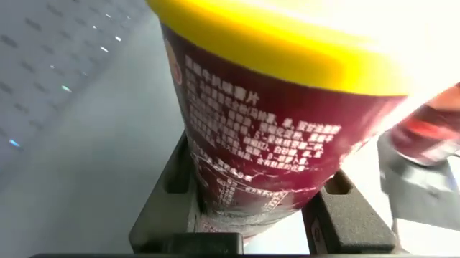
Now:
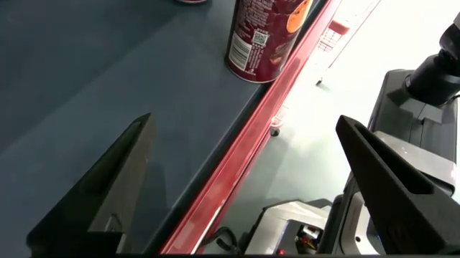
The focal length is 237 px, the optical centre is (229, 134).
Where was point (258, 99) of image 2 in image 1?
out of view
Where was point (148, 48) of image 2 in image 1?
out of view
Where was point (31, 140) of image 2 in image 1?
out of view
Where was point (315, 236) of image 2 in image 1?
out of view
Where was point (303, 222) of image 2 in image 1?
out of view
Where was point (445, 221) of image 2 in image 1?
on the gripper
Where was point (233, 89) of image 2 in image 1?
out of view
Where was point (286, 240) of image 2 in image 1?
out of view
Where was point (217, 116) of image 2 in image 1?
out of view
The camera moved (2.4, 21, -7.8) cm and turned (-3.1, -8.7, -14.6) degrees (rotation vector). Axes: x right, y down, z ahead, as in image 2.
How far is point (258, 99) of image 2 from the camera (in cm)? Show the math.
Match in image 1: out of view, so can't triangulate
Depth by eye ≈ 24.4 cm
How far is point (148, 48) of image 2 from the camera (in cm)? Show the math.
Match in image 1: out of view, so can't triangulate
Depth by eye ≈ 25.3 cm
